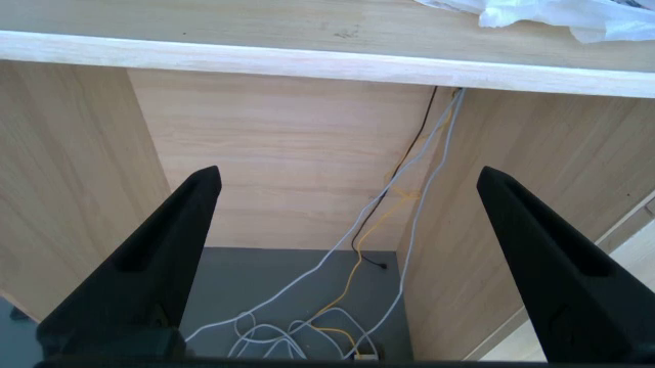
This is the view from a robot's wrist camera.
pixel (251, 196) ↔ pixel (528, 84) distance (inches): 33.9
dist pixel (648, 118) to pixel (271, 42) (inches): 16.0
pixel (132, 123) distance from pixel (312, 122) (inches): 16.0
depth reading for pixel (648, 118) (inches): 14.1
